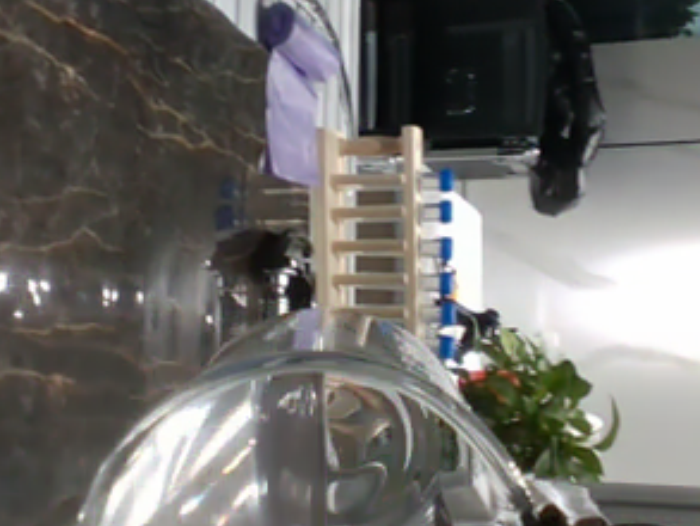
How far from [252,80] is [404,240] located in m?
0.241

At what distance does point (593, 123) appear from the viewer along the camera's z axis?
3523mm

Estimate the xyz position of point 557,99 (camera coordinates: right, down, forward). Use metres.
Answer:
(0.678, -0.534, 3.556)

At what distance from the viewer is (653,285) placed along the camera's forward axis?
391.5cm

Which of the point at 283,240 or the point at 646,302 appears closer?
the point at 283,240

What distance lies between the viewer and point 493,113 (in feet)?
10.954

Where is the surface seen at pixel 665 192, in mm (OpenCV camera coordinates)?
(1141, -255, 3957)

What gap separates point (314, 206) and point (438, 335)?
0.540ft

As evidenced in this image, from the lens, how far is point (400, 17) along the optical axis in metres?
3.378

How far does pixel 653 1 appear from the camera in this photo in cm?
430.0

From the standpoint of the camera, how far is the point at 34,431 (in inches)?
19.08

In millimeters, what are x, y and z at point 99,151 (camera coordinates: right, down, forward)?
(-127, -56, 545)

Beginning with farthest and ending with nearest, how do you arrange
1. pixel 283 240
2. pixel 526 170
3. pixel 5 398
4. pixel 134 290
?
1. pixel 526 170
2. pixel 283 240
3. pixel 134 290
4. pixel 5 398

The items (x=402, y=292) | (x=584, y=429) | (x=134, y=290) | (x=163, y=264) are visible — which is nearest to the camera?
(x=134, y=290)

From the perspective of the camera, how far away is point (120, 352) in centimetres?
56.8

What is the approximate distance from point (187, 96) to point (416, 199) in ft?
1.055

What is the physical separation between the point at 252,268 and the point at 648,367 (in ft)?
10.973

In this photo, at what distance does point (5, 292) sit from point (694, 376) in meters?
3.656

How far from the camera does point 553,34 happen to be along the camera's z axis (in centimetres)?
353.2

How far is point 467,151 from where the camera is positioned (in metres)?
3.410

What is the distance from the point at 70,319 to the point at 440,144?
296.0 centimetres
